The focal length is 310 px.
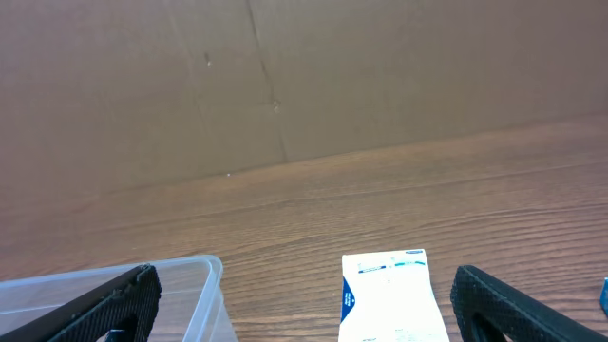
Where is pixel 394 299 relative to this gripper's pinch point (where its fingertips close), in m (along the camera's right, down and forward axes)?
(0.077, 0.073, 0.159)

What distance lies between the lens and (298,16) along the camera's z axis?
53.0 centimetres

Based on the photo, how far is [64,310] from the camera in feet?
0.213

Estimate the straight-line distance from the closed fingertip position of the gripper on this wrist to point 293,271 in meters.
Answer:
0.281

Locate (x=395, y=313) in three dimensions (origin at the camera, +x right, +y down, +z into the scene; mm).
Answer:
(74, 114, 242)

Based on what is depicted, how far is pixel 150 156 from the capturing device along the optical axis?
66.3 centimetres

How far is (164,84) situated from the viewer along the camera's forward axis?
0.593 m

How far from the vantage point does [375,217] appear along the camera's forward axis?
1.390 feet

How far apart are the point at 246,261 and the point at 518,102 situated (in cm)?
56.1

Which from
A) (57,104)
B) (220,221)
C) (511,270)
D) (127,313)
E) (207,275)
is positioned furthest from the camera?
(57,104)

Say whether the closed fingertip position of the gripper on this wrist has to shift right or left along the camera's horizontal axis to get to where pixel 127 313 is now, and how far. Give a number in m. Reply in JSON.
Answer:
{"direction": "left", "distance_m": 0.045}

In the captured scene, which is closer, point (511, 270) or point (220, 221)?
point (511, 270)

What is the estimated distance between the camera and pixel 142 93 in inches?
23.77

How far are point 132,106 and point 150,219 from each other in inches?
9.32

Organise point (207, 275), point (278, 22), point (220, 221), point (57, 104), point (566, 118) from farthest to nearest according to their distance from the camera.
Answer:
point (57, 104) > point (566, 118) > point (278, 22) > point (220, 221) > point (207, 275)

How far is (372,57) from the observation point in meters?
0.551

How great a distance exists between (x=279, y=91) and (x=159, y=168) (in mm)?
321

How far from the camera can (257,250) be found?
0.410 m

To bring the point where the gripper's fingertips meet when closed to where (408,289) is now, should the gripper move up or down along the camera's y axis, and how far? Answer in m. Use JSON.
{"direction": "down", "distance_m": 0.066}

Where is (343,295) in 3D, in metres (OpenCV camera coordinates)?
(0.037, 0.112, 0.272)

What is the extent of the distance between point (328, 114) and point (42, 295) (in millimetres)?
488

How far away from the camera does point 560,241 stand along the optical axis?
0.320 meters

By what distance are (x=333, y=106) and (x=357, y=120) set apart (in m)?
0.054

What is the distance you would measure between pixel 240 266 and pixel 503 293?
1.158 ft

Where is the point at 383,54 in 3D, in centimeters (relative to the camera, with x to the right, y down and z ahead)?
(14.6, -20.5, 54.8)

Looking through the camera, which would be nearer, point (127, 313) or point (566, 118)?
point (127, 313)

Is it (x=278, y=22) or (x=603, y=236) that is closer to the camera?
(x=603, y=236)
